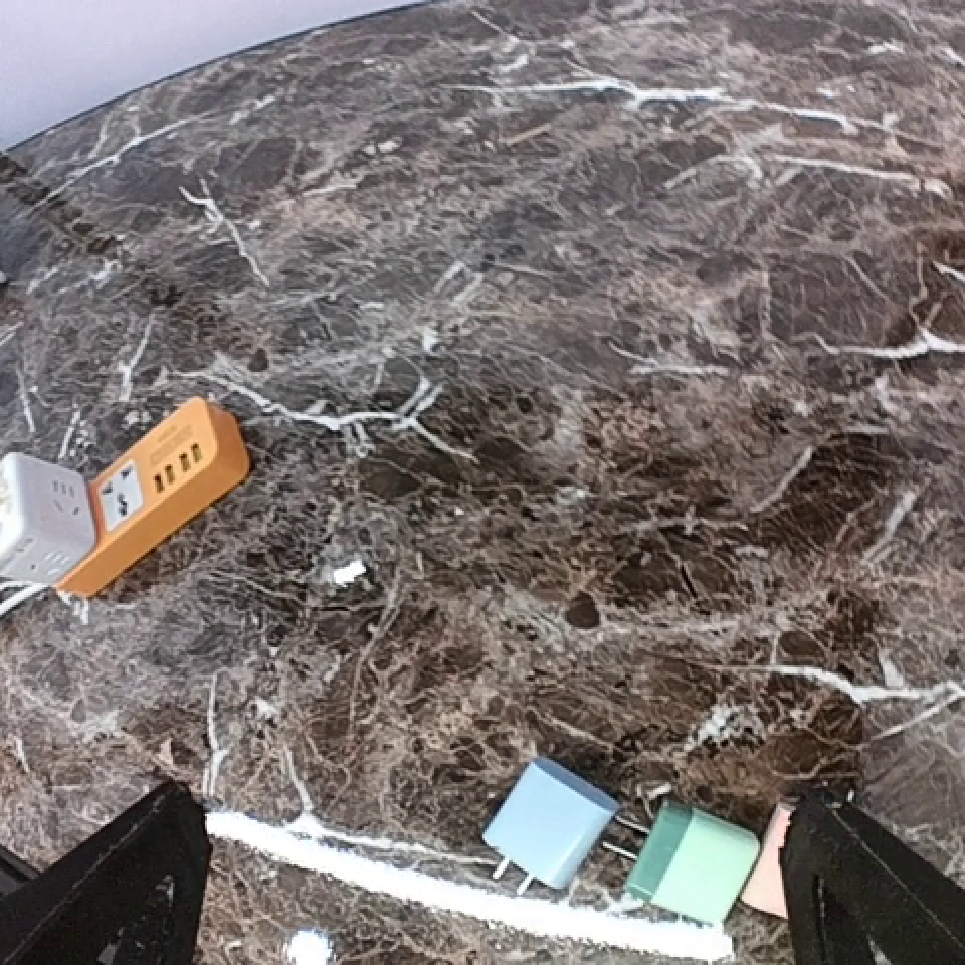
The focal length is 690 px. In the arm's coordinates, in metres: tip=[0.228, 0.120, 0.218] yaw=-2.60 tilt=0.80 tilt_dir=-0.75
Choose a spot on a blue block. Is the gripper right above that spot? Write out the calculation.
Blue block: at (551, 819)
Spot straight below the gripper: (629, 744)
Offset right in the picture ~ -0.031 m
Offset up in the picture ~ -0.029 m
Picture right, in the arm's axes = (cos(yaw), sin(yaw)) = (cos(-2.60), sin(-2.60)) = (-0.857, -0.516)
Picture up, in the arm's axes = (-sin(yaw), cos(yaw)) = (0.516, -0.857)
Move = offset right * picture right + offset up * picture up = -0.031 * (-0.857, -0.516) + (-0.029) * (0.516, -0.857) = (0.012, 0.041) m
New position = tip + move = (0.228, 0.120) + (0.012, 0.041) = (0.240, 0.161) m
Distance to move = sqrt(0.012**2 + 0.041**2) = 0.043 m
Lined up (within 0.02 m)? 0.043 >= 0.02, so no
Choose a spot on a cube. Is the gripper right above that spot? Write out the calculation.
Cube: at (696, 863)
Spot straight below the gripper: (629, 744)
Offset right in the picture ~ 0.029 m
Offset up in the picture ~ -0.049 m
Picture right, in the arm's axes = (cos(yaw), sin(yaw)) = (cos(-2.60), sin(-2.60)) = (-0.857, -0.516)
Picture up, in the arm's axes = (-sin(yaw), cos(yaw)) = (0.516, -0.857)
Move = offset right * picture right + offset up * picture up = 0.029 * (-0.857, -0.516) + (-0.049) * (0.516, -0.857) = (-0.050, 0.027) m
New position = tip + move = (0.228, 0.120) + (-0.050, 0.027) = (0.178, 0.147) m
Distance to move = sqrt((-0.050)**2 + 0.027**2) = 0.057 m
Lined up (within 0.02 m)? 0.057 >= 0.02, so no
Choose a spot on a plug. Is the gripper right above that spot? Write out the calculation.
Plug: at (29, 511)
Spot straight below the gripper: (629, 744)
Offset right in the picture ~ -0.301 m
Offset up in the picture ~ 0.107 m
Picture right, in the arm's axes = (cos(yaw), sin(yaw)) = (cos(-2.60), sin(-2.60)) = (-0.857, -0.516)
Picture up, in the arm's axes = (-sin(yaw), cos(yaw)) = (0.516, -0.857)
Move = offset right * picture right + offset up * picture up = -0.301 * (-0.857, -0.516) + 0.107 * (0.516, -0.857) = (0.313, 0.064) m
New position = tip + move = (0.228, 0.120) + (0.313, 0.064) = (0.541, 0.184) m
Distance to move = sqrt(0.313**2 + 0.064**2) = 0.319 m
Lined up (within 0.02 m)? 0.319 >= 0.02, so no
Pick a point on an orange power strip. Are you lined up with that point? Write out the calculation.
Orange power strip: at (189, 461)
Spot straight below the gripper: (629, 744)
Offset right in the picture ~ -0.229 m
Offset up in the picture ~ 0.145 m
Picture right, in the arm's axes = (cos(yaw), sin(yaw)) = (cos(-2.60), sin(-2.60)) = (-0.857, -0.516)
Picture up, in the arm's axes = (-sin(yaw), cos(yaw)) = (0.516, -0.857)
Move = offset right * picture right + offset up * picture up = -0.229 * (-0.857, -0.516) + 0.145 * (0.516, -0.857) = (0.271, -0.006) m
New position = tip + move = (0.228, 0.120) + (0.271, -0.006) = (0.499, 0.114) m
Distance to move = sqrt(0.271**2 + (-0.006)**2) = 0.271 m
Lined up (within 0.02 m)? 0.271 >= 0.02, so no
